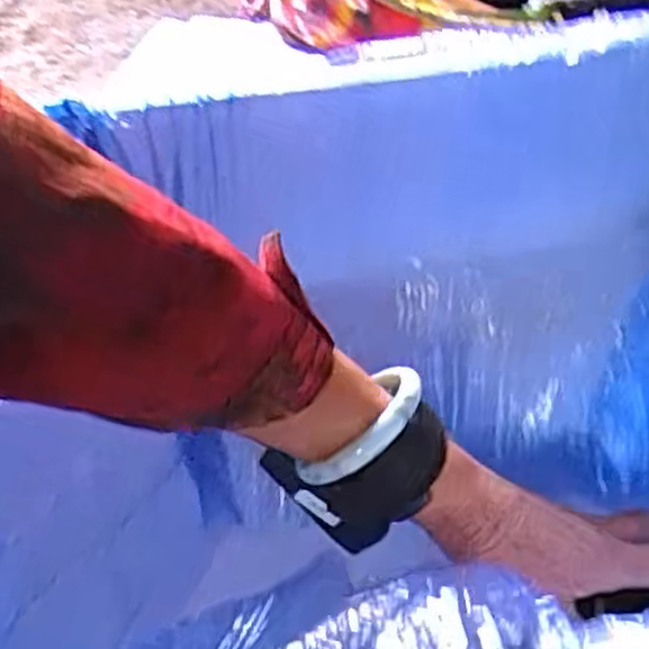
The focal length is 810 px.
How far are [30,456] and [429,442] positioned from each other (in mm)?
157

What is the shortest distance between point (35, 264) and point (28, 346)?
32 millimetres

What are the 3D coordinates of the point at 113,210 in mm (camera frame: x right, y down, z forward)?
(-65, -36, 264)

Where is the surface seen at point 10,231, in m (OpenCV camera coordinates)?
(-0.088, -0.027, 0.243)

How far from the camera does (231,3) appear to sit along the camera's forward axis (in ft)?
3.415

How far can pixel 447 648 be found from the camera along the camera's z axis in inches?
9.74

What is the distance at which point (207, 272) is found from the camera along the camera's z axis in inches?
11.29

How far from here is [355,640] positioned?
0.830 feet

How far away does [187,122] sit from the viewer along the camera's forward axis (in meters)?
0.426

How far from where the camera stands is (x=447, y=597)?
26.0cm

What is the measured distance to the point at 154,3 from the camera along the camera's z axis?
3.502 ft

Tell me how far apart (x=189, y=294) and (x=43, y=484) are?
103 mm

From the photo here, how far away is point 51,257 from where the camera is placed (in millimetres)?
253

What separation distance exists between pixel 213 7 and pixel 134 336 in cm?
86.4

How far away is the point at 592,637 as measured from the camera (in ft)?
0.800

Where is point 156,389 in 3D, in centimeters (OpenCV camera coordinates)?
(-5.8, 2.3, 29.4)
